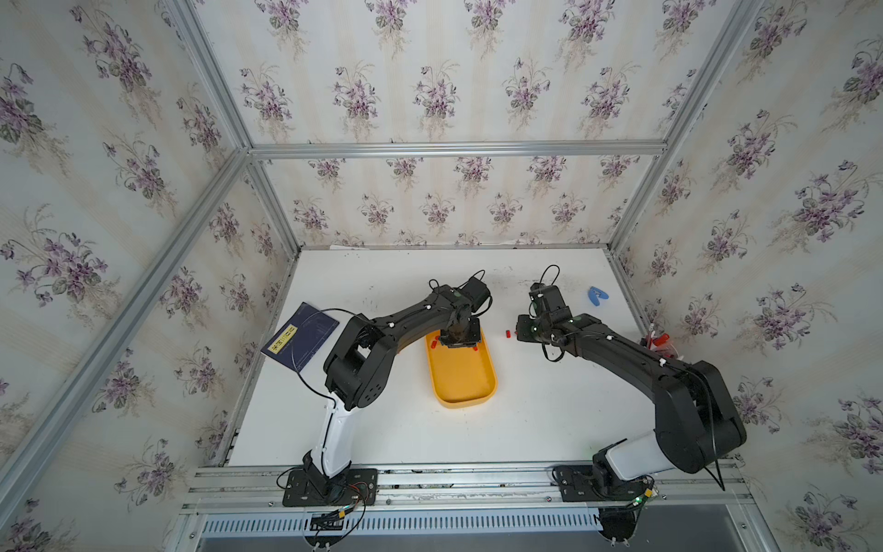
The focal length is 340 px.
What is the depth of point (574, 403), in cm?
87.2
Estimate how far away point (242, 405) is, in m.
0.917
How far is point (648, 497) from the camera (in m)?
0.710
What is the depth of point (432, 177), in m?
1.065
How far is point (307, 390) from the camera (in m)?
0.495
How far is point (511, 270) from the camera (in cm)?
116.6
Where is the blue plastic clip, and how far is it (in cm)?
(594, 293), 108.2 cm
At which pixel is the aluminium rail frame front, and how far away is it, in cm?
(510, 490), 74.9 cm
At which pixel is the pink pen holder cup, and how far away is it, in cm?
(660, 342), 86.1 cm
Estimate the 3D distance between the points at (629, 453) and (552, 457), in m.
0.240
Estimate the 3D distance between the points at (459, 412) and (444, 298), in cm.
34.9
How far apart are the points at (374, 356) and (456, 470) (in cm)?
44.1
